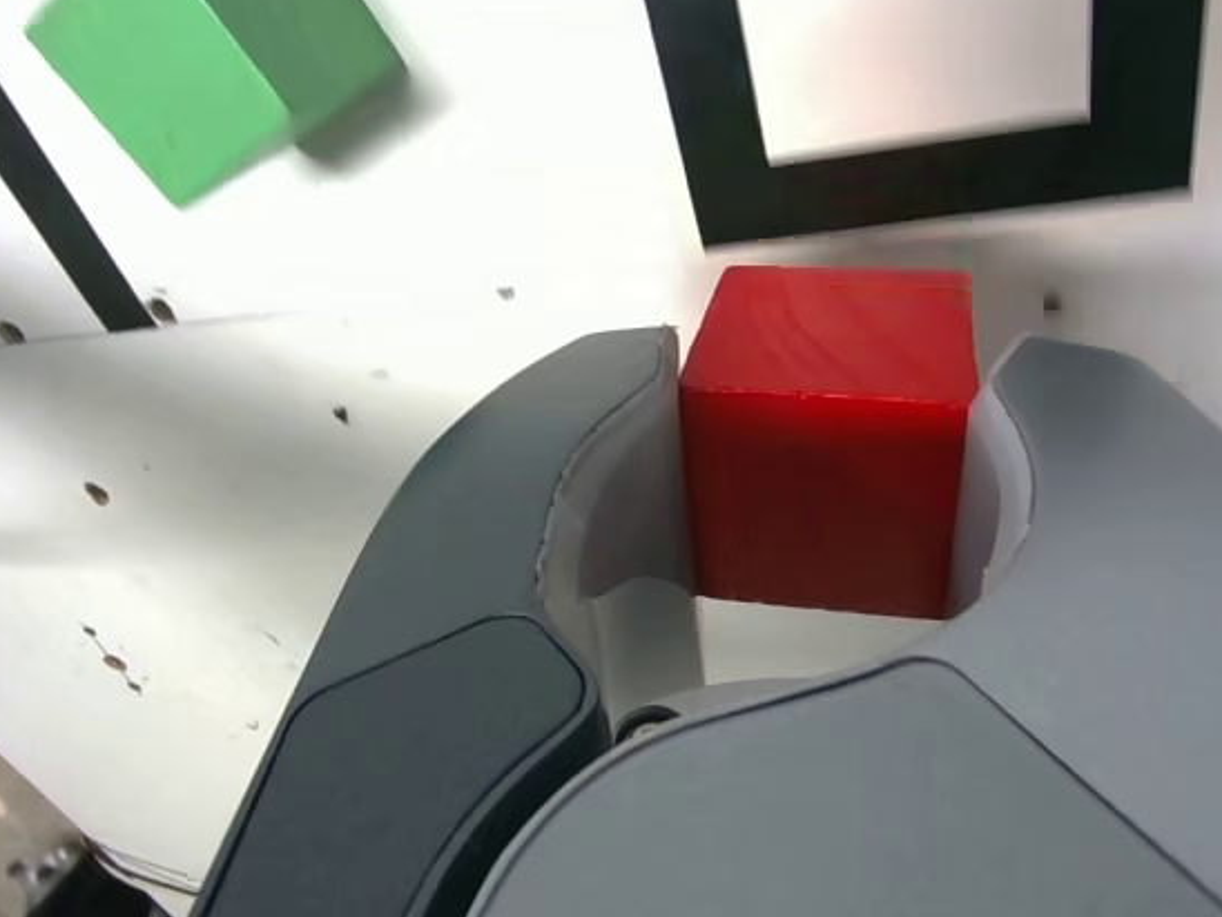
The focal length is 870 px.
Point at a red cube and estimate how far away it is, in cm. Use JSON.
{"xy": [826, 436], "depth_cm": 10.9}
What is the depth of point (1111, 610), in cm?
6.5
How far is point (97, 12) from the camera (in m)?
0.153
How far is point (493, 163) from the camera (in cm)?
19.7
